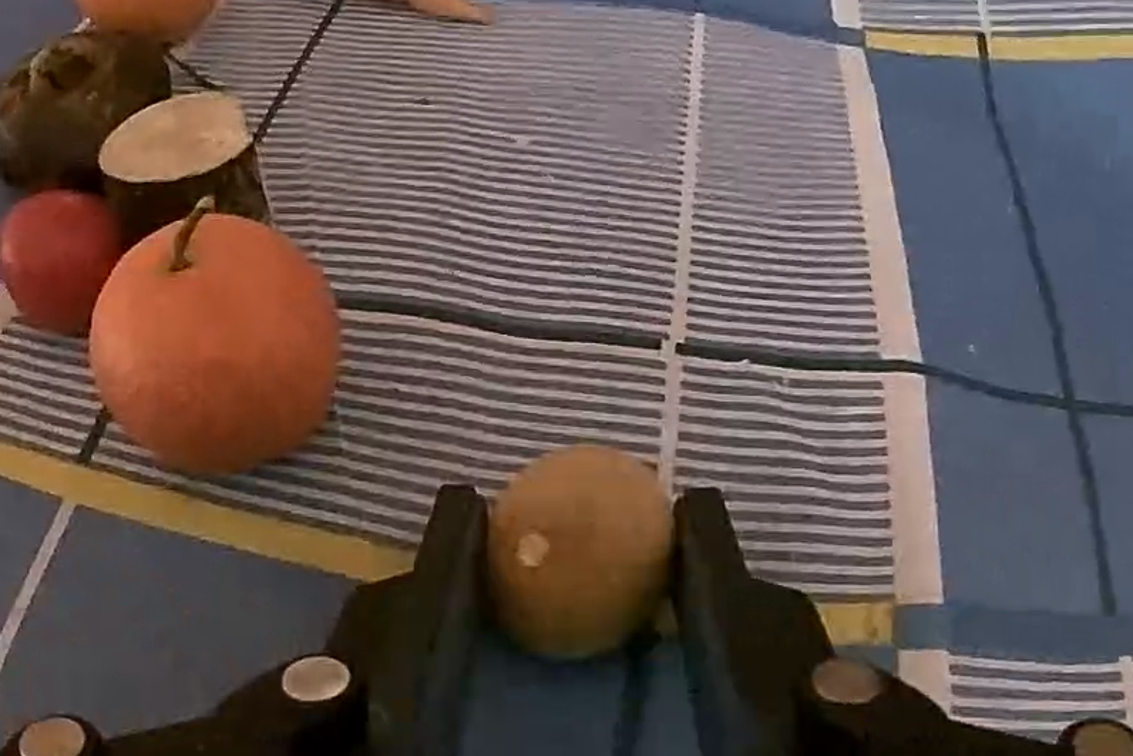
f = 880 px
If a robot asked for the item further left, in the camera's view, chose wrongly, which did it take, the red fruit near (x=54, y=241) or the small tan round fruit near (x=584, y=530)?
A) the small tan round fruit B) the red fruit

A)

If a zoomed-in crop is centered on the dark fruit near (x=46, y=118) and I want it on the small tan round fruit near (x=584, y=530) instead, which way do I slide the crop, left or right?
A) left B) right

B)

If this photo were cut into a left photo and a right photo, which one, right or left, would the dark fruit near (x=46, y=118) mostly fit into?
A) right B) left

B)

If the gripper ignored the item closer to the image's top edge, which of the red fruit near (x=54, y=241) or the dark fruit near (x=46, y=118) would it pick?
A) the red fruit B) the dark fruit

A)

